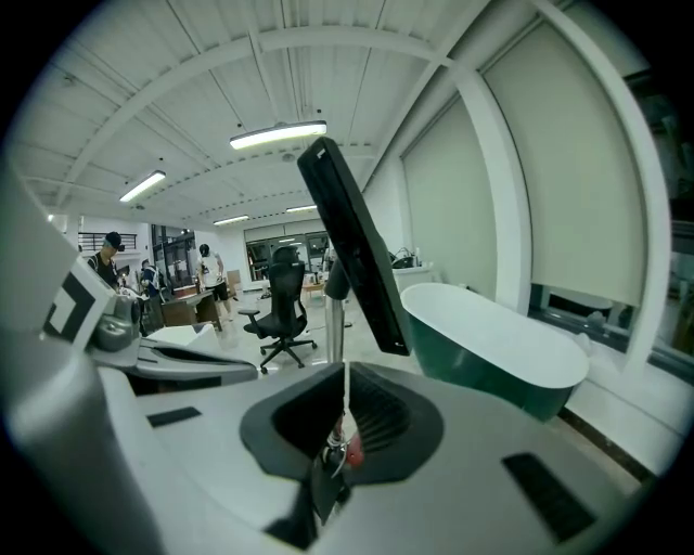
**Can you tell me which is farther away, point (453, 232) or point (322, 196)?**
Point (453, 232)

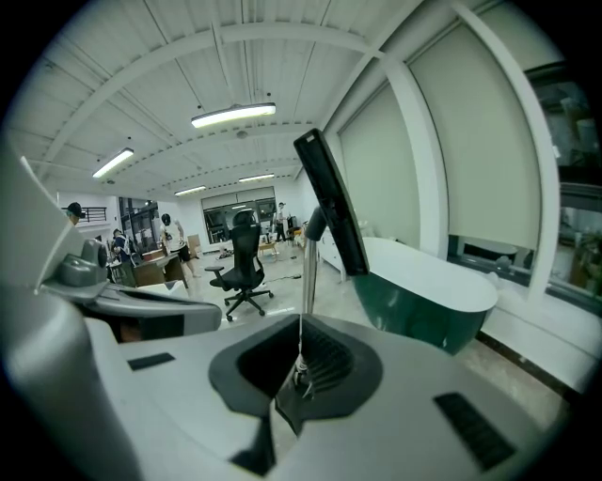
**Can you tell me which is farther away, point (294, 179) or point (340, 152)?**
Point (294, 179)

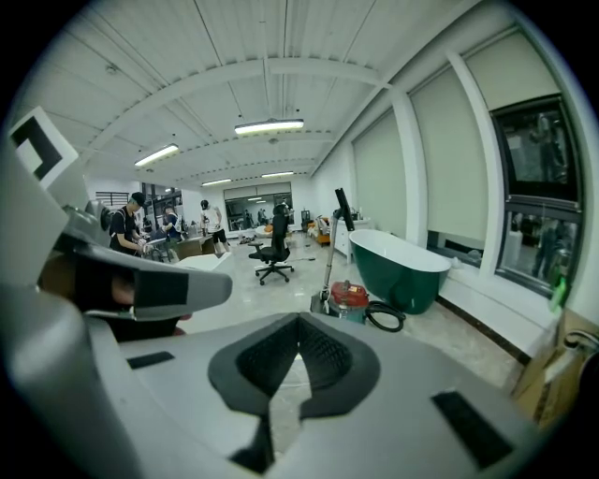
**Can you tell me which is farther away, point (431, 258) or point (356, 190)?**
Point (356, 190)

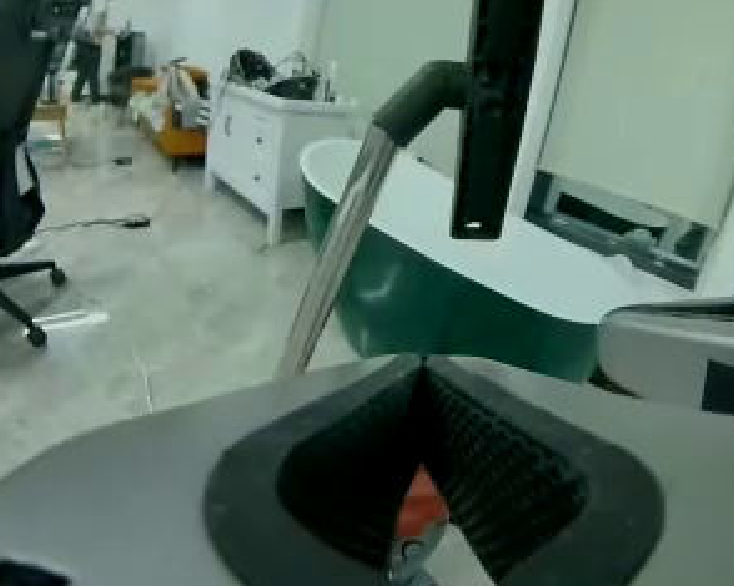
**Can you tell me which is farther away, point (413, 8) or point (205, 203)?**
Point (205, 203)

